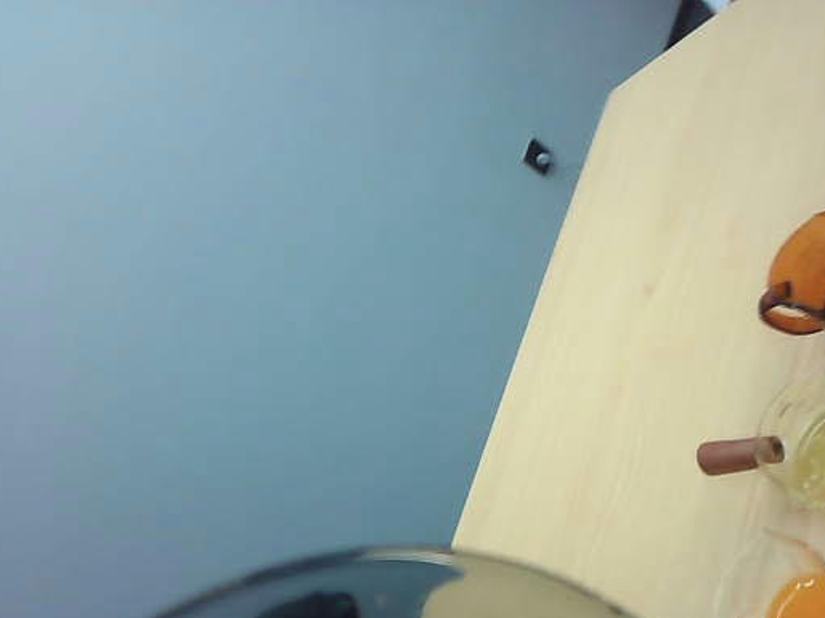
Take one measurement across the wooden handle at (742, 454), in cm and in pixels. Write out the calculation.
Actual size ≈ 4.7 cm
Edge pixels: (697, 459), (783, 451)
Size in pixels = √((783 − 697)² + (459 − 451)²) = 86 px
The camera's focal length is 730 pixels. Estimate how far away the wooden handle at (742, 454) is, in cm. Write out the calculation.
Distance from the camera = focal length × actual size / size in pixels = 730 × 4.7 / 86 = 39.9 cm
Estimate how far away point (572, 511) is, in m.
0.548
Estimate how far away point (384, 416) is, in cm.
177.0
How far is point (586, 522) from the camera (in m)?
0.527
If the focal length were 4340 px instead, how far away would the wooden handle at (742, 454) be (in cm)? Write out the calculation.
Distance from the camera = focal length × actual size / size in pixels = 4340 × 4.7 / 86 = 237.2 cm
